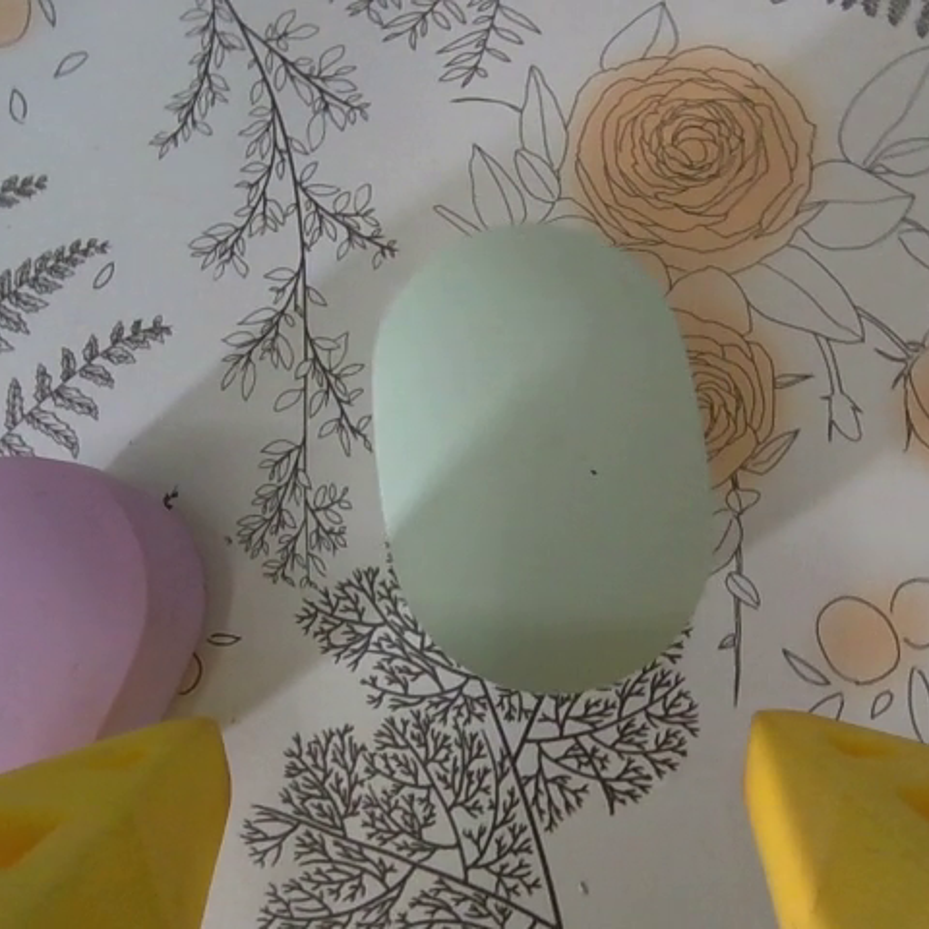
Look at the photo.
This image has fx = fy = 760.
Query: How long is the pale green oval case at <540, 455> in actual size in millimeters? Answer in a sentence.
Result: Tip to tip, the pale green oval case at <540, 455> measures about 58 millimeters.
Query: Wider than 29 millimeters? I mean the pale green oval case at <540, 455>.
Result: yes
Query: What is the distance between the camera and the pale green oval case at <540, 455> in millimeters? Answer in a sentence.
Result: In this image, the depth of the pale green oval case at <540, 455> is roughly 89 millimeters.
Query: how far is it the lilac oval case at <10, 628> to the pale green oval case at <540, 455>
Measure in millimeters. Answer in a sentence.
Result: Taking depth into account, the lilac oval case at <10, 628> and the pale green oval case at <540, 455> are 69 millimeters apart.
